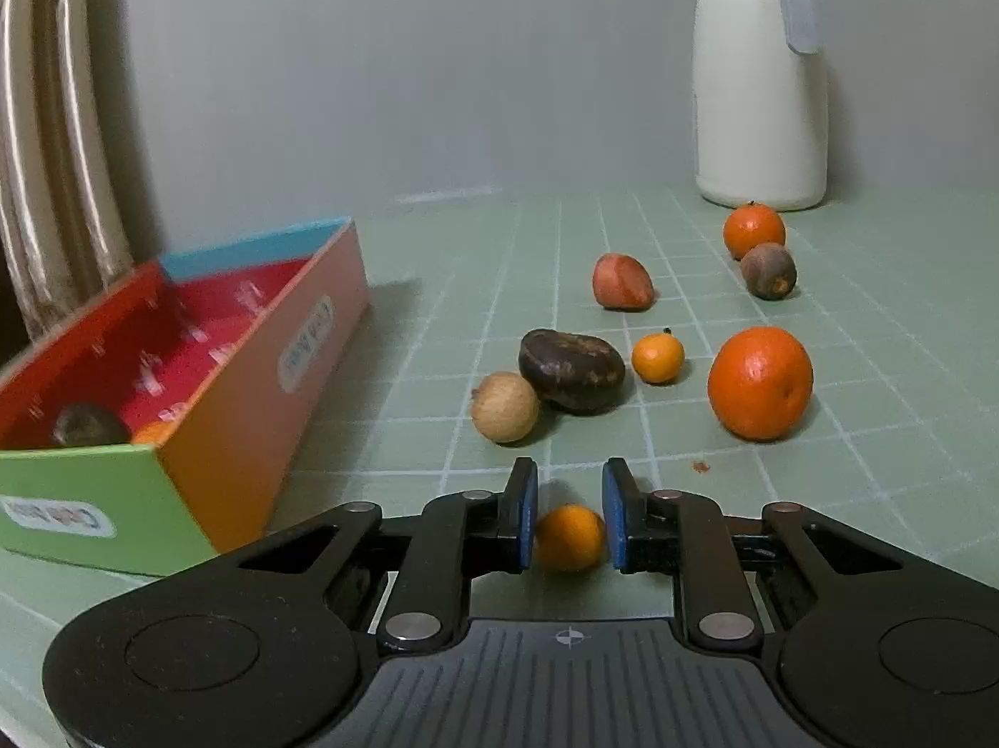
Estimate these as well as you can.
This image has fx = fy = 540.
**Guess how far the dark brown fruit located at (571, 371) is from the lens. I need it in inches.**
About 7.8 inches.

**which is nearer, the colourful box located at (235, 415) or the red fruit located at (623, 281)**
The closer one is the colourful box.

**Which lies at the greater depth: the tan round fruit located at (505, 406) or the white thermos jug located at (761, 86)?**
My answer is the white thermos jug.

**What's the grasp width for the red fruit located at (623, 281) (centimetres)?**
Looks like 3.5 centimetres.

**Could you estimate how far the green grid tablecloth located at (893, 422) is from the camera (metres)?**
The green grid tablecloth located at (893, 422) sits about 0.180 metres away.

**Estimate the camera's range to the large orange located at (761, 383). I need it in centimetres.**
I'd estimate 16.9 centimetres.

